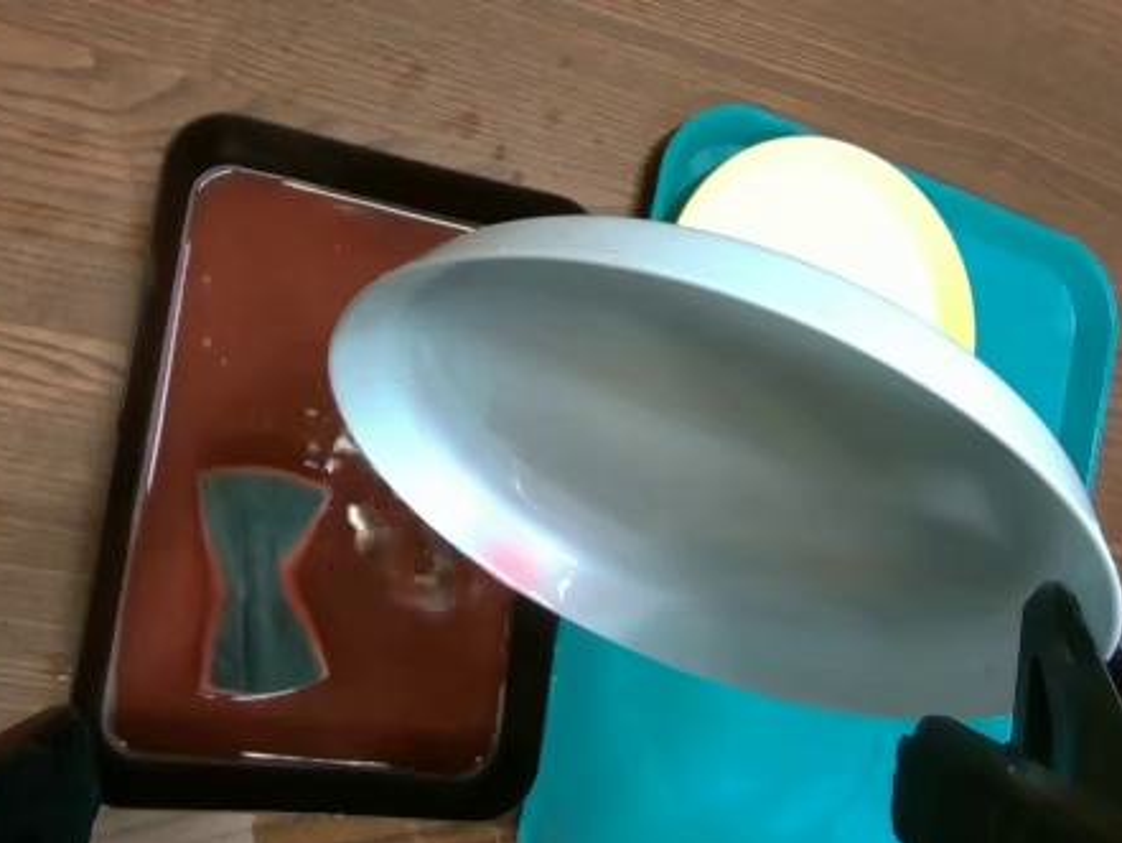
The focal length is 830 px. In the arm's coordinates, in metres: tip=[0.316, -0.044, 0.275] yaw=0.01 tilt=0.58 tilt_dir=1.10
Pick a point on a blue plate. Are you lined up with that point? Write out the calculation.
Blue plate: pixel (700, 434)
Going straight down, the gripper lands at: (310, 569)
Offset right in the image: about 0.079 m
Offset up in the image: about 0.047 m
Image right, in the arm's axes = (cos(yaw), sin(yaw)) = (cos(0.01), sin(0.01)) = (1.000, 0.010)
Image up, in the arm's axes = (-sin(yaw), cos(yaw)) = (-0.010, 1.000)
Move = offset right * image right + offset up * image up = 0.079 * (1.000, 0.010) + 0.047 * (-0.010, 1.000) = (0.079, 0.048) m
Goal = tip + move = (0.316, -0.044) + (0.079, 0.048) = (0.395, 0.004) m
Distance to move = sqrt(0.079^2 + 0.048^2) = 0.092 m
Lined up (within 0.02 m)? 0.092 >= 0.02, so no
